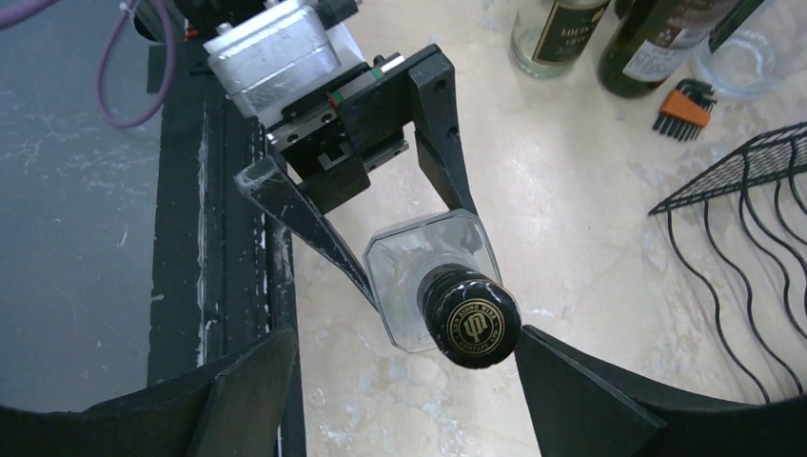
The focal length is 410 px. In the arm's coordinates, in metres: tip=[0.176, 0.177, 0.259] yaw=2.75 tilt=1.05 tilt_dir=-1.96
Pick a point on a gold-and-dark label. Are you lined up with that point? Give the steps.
Gold-and-dark label: pixel (475, 319)
Going straight down, the gripper lands at: (405, 345)
Gap right in the image: about 0.022 m
Gap up in the image: about 0.004 m
Image right, in the arm's axes = (cos(yaw), sin(yaw)) = (cos(2.75), sin(2.75)) = (-0.924, 0.382)
Image up, in the arm's axes = (-sin(yaw), cos(yaw)) = (-0.382, -0.924)
Move = gap right * image right + gap up * image up = 0.022 * (-0.924, 0.382) + 0.004 * (-0.382, -0.924) = (-0.022, 0.005) m
Target = tip + move = (0.176, 0.177) + (-0.022, 0.005) = (0.154, 0.182) m
Distance to move = sqrt((-0.022)^2 + 0.005^2) = 0.023 m
Lined up (within 0.02 m)? 0.023 >= 0.02, so no
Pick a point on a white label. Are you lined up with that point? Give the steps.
White label: pixel (654, 62)
Going straight down, the gripper lands at: (405, 345)
Gap right in the image: about 0.247 m
Gap up in the image: about 0.272 m
Image right, in the arm's axes = (cos(yaw), sin(yaw)) = (cos(2.75), sin(2.75)) = (-0.924, 0.382)
Image up, in the arm's axes = (-sin(yaw), cos(yaw)) = (-0.382, -0.924)
Move = gap right * image right + gap up * image up = 0.247 * (-0.924, 0.382) + 0.272 * (-0.382, -0.924) = (-0.332, -0.157) m
Target = tip + move = (0.176, 0.177) + (-0.332, -0.157) = (-0.156, 0.020) m
Distance to move = sqrt((-0.332)^2 + (-0.157)^2) = 0.367 m
Lined up (within 0.02 m)? 0.367 >= 0.02, so no
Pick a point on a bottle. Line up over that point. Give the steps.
Bottle: pixel (556, 23)
Going straight down, the gripper lands at: (405, 345)
Gap right in the image: about 0.145 m
Gap up in the image: about 0.300 m
Image right, in the arm's axes = (cos(yaw), sin(yaw)) = (cos(2.75), sin(2.75)) = (-0.924, 0.382)
Image up, in the arm's axes = (-sin(yaw), cos(yaw)) = (-0.382, -0.924)
Move = gap right * image right + gap up * image up = 0.145 * (-0.924, 0.382) + 0.300 * (-0.382, -0.924) = (-0.249, -0.222) m
Target = tip + move = (0.176, 0.177) + (-0.249, -0.222) = (-0.073, -0.045) m
Distance to move = sqrt((-0.249)^2 + (-0.222)^2) = 0.334 m
Lined up before the move (within 0.02 m)? 0.334 >= 0.02, so no
